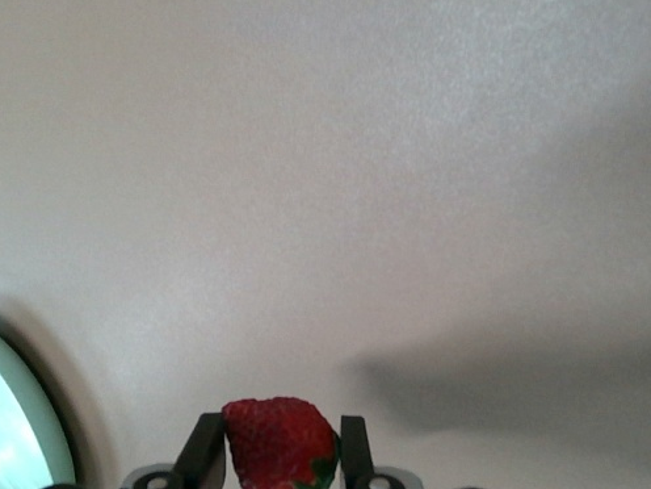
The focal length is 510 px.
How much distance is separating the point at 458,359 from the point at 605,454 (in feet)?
0.168

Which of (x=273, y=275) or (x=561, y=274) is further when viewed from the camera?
(x=273, y=275)

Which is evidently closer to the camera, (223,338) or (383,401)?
(383,401)

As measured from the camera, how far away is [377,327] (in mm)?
188

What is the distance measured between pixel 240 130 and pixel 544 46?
0.361 feet

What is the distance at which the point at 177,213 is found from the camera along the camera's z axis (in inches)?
9.08

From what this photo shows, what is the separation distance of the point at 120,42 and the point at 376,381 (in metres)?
0.179

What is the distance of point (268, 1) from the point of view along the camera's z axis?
6.90 inches

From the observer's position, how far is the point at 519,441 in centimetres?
16.9

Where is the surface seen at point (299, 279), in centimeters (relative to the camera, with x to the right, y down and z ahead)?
(-1.0, 1.4, 20.2)

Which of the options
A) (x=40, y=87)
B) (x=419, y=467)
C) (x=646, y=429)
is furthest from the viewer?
(x=40, y=87)

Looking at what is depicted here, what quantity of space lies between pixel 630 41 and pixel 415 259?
8.4 centimetres

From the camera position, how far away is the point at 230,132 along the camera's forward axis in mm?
200

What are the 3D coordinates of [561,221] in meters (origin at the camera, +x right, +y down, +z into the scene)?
(0.066, -0.006, 0.144)

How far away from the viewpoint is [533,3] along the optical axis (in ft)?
0.437

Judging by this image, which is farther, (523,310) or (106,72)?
(106,72)

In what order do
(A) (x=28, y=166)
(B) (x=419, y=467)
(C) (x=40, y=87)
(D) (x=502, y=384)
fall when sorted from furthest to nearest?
(A) (x=28, y=166) → (C) (x=40, y=87) → (B) (x=419, y=467) → (D) (x=502, y=384)

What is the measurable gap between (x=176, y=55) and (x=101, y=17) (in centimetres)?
4.8

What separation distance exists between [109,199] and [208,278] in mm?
72

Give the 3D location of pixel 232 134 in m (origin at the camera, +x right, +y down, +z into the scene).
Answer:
(-0.036, -0.043, 0.201)

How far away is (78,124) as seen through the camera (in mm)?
253

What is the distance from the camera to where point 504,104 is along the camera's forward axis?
0.471 feet

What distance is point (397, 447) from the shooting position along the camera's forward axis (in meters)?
0.198
